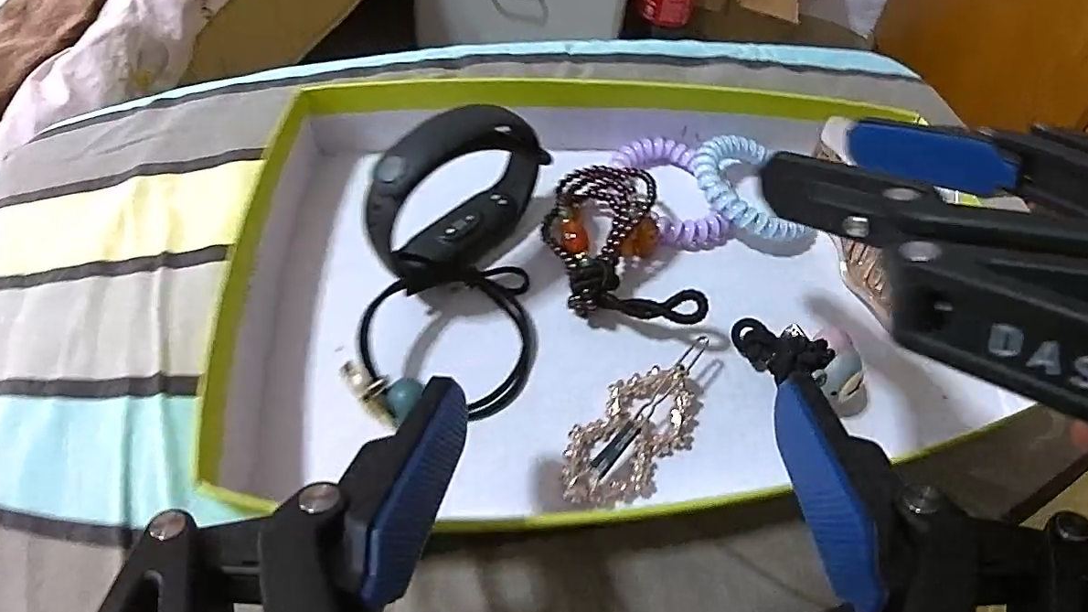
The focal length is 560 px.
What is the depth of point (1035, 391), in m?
0.071
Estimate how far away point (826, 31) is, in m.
1.324
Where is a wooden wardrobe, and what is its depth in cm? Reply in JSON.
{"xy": [1035, 3], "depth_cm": 60.5}
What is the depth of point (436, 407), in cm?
10.0
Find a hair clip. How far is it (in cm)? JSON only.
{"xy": [608, 477], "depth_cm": 14.7}
